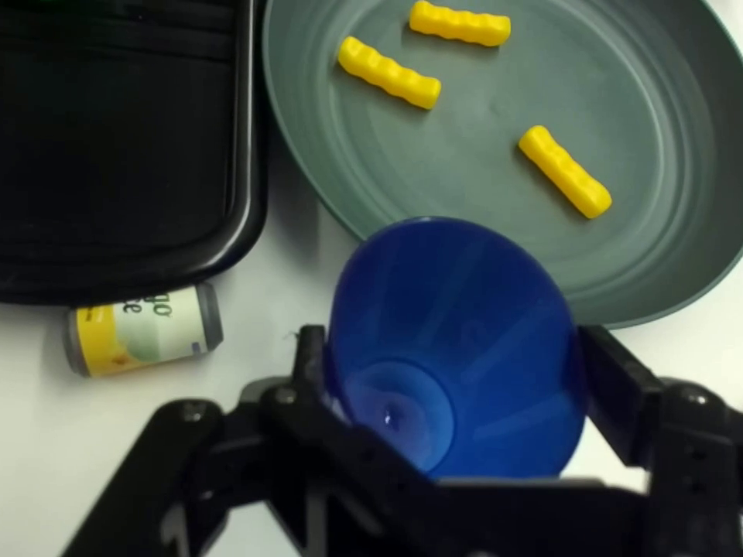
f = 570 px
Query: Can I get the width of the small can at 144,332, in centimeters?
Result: Just about 2.5 cm.
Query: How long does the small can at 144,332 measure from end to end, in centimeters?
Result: About 5.3 cm, I think.
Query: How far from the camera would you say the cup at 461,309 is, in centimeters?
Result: Maybe 18.4 cm.
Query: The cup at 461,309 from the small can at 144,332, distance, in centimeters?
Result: That's roughly 11.1 cm.
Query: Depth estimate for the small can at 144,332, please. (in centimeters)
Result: Its depth is about 20.3 cm.
